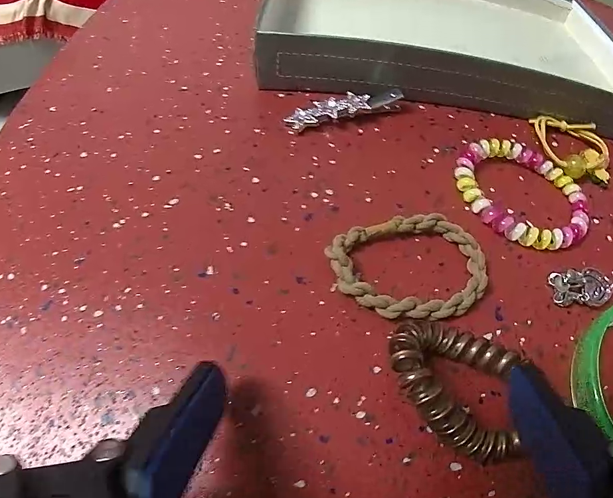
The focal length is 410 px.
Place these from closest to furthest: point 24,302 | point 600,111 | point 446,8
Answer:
point 24,302 < point 600,111 < point 446,8

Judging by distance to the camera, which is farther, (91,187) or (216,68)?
(216,68)

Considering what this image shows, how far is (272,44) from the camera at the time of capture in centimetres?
19.4

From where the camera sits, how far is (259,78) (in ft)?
0.695

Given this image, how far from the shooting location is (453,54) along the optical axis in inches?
7.34

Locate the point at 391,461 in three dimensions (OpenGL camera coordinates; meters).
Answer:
(0.025, -0.068, -0.116)

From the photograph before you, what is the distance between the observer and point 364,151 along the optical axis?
0.630ft

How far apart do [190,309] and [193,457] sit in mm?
64

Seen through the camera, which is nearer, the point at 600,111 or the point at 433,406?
the point at 433,406

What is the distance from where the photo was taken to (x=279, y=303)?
0.147m

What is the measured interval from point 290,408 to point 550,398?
80 mm

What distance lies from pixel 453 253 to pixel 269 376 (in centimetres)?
8.8

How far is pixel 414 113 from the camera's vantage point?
8.32 inches

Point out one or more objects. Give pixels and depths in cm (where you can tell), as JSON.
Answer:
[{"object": "tan braided band", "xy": [406, 267]}, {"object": "yellow cord bracelet", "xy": [572, 147]}, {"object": "silver brooch", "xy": [582, 287], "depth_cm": 14.5}, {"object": "empty grey tray", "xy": [429, 71], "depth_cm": 19.8}, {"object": "bronze coil band", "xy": [441, 396]}, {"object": "silver star clip", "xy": [339, 109], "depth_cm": 19.7}]

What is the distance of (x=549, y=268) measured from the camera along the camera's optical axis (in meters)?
0.157

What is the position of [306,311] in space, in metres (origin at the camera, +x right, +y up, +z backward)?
(0.000, -0.022, -0.146)

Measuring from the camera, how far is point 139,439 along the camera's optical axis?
0.079 metres

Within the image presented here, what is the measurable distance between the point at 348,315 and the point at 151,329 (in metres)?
0.073
